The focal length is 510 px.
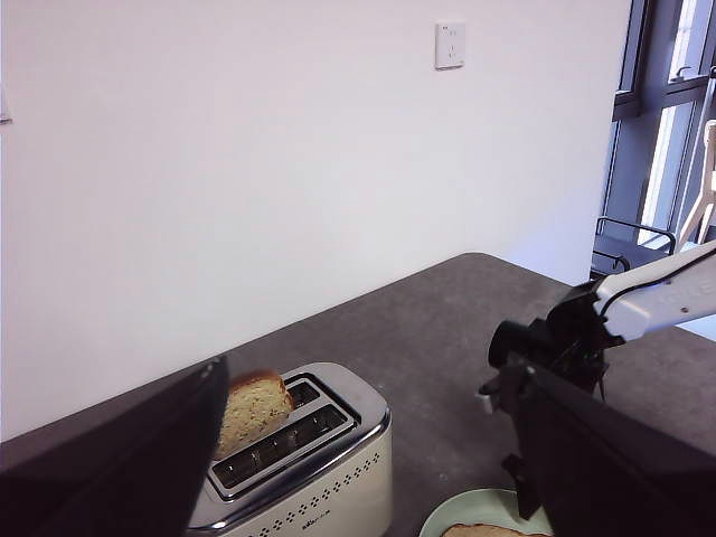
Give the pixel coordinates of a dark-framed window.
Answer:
(671, 112)

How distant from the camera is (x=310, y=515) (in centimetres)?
49.5

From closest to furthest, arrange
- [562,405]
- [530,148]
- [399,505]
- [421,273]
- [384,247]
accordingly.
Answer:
[562,405], [399,505], [384,247], [421,273], [530,148]

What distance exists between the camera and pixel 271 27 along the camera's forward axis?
0.82m

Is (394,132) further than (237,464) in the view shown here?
Yes

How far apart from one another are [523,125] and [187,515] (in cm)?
131.6

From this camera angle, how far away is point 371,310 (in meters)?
1.08

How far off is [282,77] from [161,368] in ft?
1.81

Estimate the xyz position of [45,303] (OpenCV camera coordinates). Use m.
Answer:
(-0.477, 0.052, 0.758)

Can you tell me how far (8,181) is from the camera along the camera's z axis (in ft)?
2.23

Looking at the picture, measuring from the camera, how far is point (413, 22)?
98.2cm

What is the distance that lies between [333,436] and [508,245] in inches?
39.95

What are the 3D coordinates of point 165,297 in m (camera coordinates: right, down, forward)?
(-0.343, 0.048, 0.869)

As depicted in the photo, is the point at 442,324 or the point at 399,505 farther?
the point at 442,324

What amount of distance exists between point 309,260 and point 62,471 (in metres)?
0.95

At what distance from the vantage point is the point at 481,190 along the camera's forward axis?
126.6cm

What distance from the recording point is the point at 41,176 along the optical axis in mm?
703

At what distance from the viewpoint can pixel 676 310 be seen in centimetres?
51.4
